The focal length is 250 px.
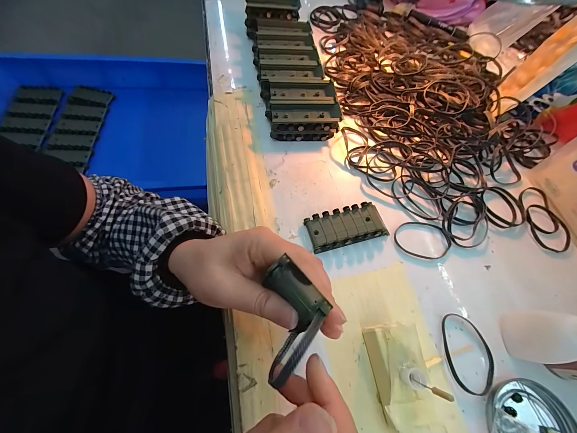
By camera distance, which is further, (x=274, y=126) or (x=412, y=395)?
(x=274, y=126)

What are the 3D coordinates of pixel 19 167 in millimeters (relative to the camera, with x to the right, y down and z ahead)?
(-234, -42, 214)

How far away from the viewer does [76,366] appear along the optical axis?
0.246 metres

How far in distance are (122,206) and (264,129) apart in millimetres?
213

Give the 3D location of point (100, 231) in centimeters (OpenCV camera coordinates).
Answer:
(-21.2, 1.7, 27.8)

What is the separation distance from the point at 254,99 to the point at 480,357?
1.425 feet

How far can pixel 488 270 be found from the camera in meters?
0.290

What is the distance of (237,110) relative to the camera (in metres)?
0.375

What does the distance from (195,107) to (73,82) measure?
0.272 metres

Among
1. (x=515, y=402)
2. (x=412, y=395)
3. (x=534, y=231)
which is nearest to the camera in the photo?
(x=412, y=395)

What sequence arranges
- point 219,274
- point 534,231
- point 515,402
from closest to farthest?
point 219,274, point 515,402, point 534,231

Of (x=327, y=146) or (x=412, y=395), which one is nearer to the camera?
(x=412, y=395)

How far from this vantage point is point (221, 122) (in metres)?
0.353

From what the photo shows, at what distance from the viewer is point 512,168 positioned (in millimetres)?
373

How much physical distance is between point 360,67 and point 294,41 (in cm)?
12.6

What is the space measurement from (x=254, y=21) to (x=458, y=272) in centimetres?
52.1

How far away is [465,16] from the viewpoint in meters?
0.545

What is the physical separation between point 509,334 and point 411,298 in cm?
9.6

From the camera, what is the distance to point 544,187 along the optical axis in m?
0.346

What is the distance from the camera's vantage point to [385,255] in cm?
28.7

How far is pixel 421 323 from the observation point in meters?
0.254

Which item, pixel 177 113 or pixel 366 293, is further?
pixel 177 113

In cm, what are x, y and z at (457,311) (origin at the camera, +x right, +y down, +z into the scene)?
(18.1, 10.1, 26.2)
